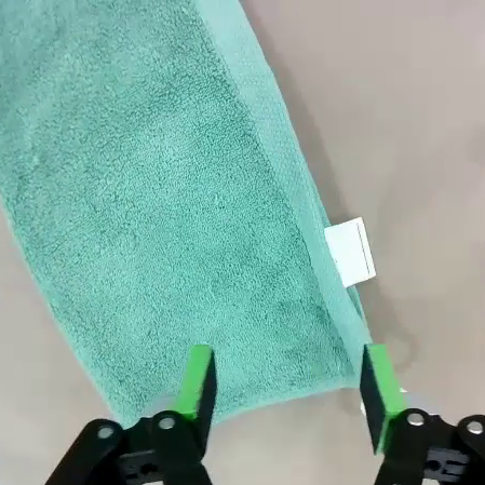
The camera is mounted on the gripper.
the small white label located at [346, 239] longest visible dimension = 3.1 cm
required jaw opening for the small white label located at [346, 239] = 1.9 cm
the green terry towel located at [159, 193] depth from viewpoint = 19.5 cm
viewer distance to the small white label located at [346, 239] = 19.1 cm
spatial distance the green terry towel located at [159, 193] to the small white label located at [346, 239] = 9.8 cm
